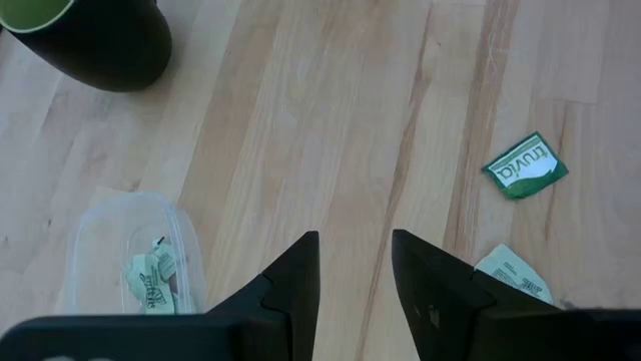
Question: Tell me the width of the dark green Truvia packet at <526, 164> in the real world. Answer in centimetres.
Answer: Maybe 5.2cm.

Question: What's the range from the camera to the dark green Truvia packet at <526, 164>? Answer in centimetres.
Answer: Somewhere near 24.8cm.

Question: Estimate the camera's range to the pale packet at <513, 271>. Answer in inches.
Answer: Somewhere near 9.2in.

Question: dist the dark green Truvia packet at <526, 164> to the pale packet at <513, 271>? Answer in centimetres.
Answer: Around 8.1cm.

